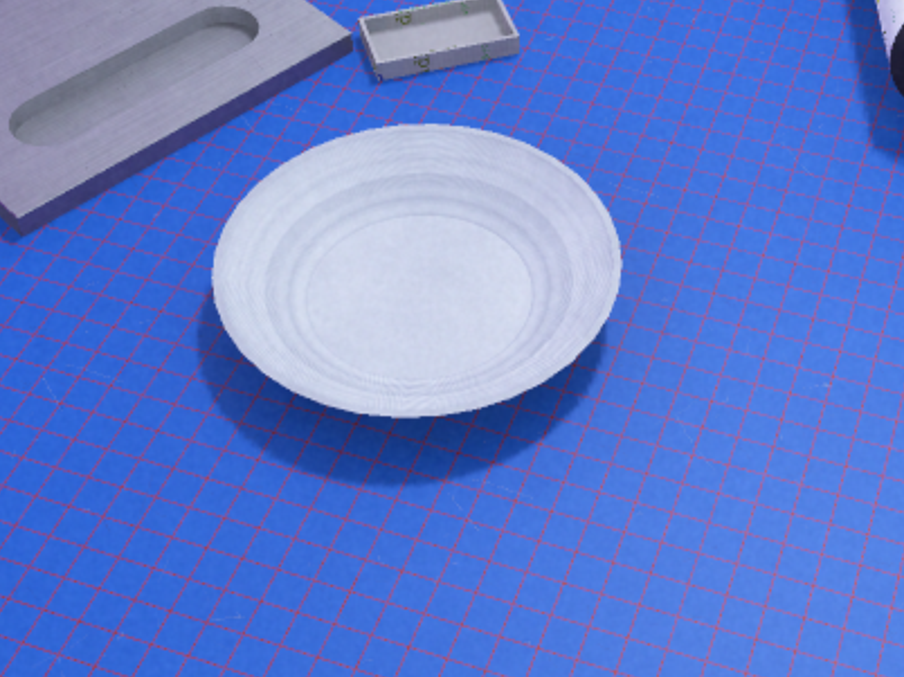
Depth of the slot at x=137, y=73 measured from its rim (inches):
0.4 inches
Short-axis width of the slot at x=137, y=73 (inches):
1.4 inches
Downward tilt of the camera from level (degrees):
48°
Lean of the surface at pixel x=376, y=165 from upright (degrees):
55°
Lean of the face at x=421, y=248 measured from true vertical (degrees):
90°
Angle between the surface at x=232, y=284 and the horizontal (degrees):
34°
